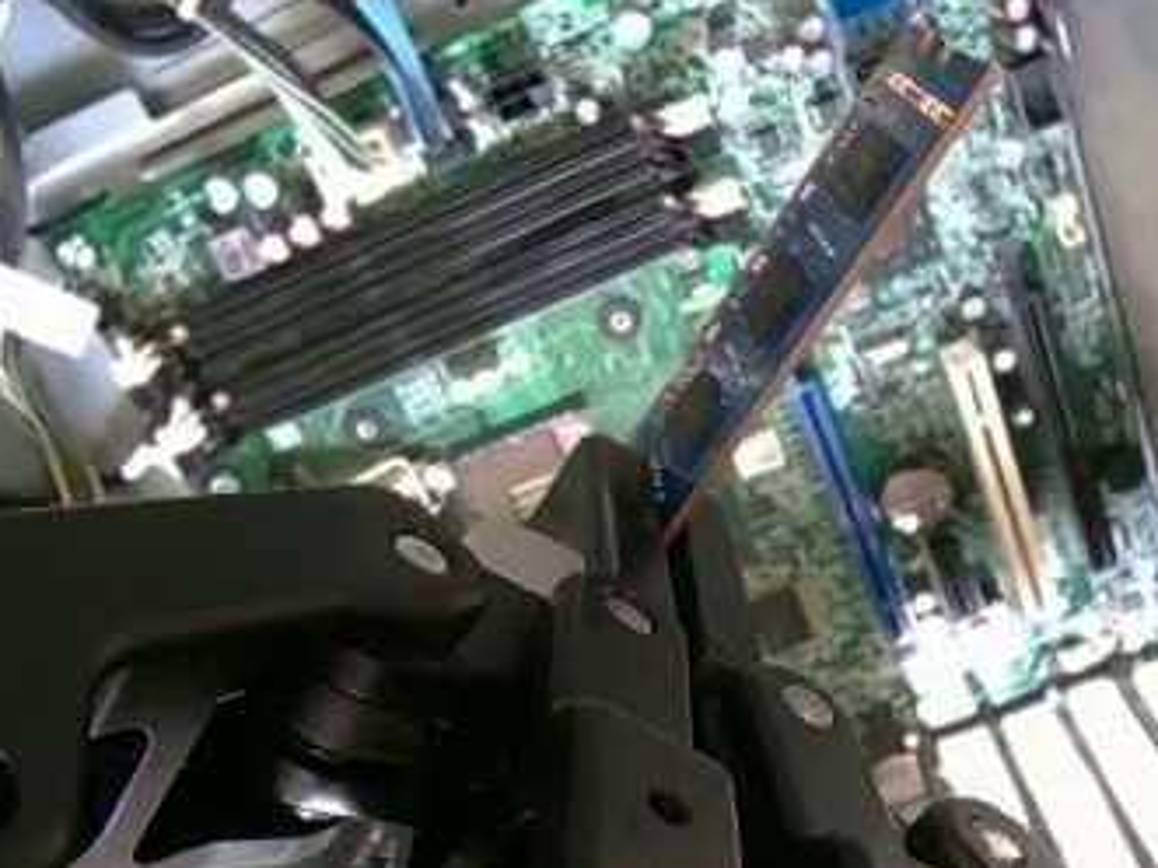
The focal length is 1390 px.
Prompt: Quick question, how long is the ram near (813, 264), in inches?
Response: 2.0 in or so.

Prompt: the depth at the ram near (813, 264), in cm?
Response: Estimated at 14.4 cm.

